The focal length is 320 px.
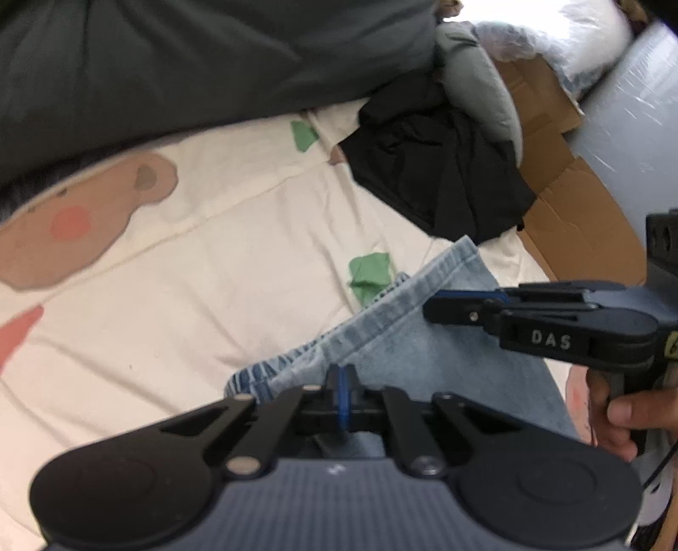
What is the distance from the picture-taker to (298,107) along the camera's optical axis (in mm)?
328

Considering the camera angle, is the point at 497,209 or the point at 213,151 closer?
the point at 213,151

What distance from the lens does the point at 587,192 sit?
1.555ft

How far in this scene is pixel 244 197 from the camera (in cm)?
25.5

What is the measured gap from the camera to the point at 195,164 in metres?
0.25

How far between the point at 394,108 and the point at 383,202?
13.1cm

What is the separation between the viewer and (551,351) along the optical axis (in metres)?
0.12

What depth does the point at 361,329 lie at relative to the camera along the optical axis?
0.598 ft

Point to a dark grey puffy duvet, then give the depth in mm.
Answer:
(191, 55), 189 mm

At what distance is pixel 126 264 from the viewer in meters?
0.18

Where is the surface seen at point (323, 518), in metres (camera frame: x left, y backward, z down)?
(0.003, -0.044, 0.037)

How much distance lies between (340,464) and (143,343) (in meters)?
0.16

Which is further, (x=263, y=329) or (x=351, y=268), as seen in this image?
(x=351, y=268)

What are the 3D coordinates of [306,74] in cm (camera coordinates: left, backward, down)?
(3.7, -28.6, -25.4)

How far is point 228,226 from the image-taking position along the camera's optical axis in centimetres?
23.4

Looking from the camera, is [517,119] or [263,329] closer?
[263,329]

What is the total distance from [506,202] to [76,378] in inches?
18.93

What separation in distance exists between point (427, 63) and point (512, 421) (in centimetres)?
45.3

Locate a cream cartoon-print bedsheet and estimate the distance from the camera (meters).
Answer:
[254,237], 0.240 meters
